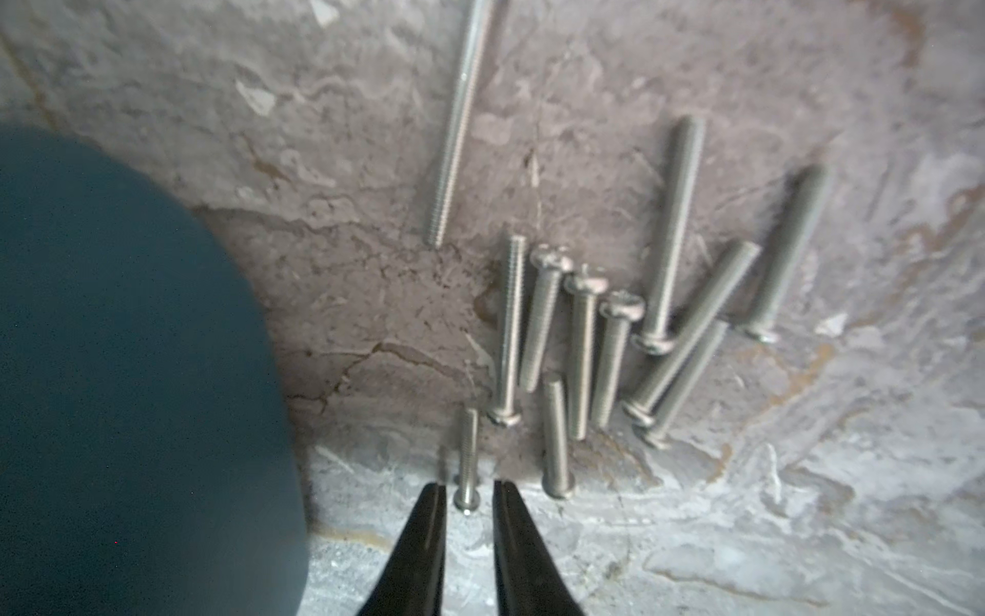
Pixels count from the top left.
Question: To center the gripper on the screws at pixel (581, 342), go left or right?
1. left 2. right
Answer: 2. right

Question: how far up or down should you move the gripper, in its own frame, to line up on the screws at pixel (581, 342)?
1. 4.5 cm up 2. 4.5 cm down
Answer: 1. 4.5 cm up

